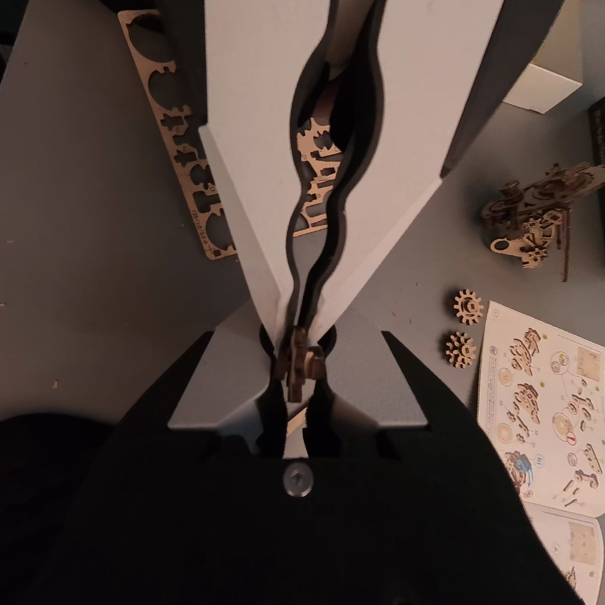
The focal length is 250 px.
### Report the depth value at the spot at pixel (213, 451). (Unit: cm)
6.2 centimetres

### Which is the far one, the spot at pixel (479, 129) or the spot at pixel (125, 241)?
the spot at pixel (125, 241)

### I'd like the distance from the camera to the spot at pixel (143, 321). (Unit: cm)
16.3 centimetres

